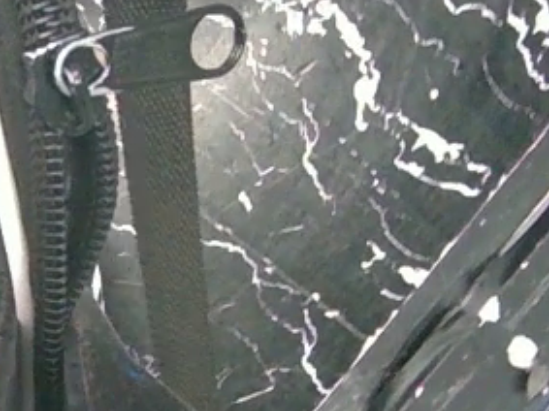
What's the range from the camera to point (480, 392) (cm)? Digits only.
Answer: 42.0
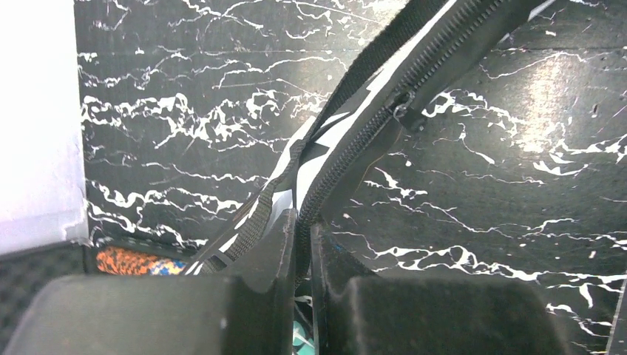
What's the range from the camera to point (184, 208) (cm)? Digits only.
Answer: 45.6
